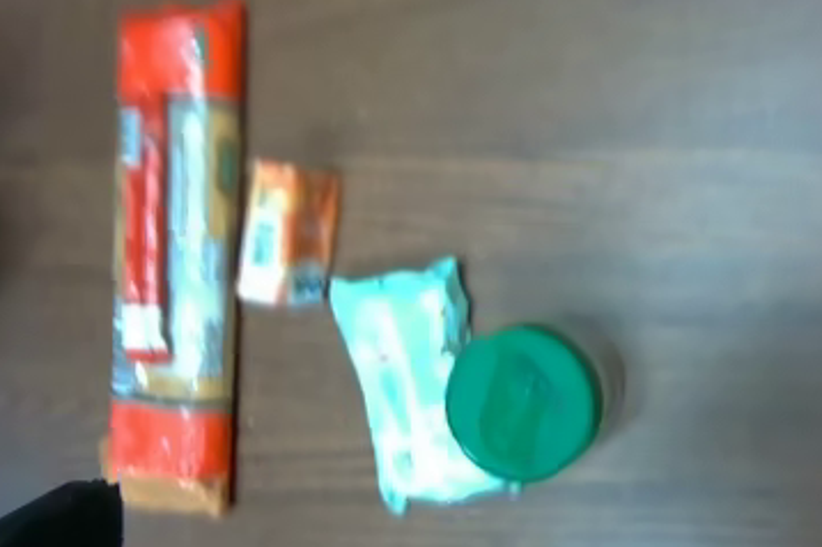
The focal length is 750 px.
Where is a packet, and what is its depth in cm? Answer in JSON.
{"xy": [400, 311], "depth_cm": 39.7}
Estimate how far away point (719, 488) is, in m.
0.363
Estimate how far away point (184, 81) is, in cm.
43.7
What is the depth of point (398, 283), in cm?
39.9
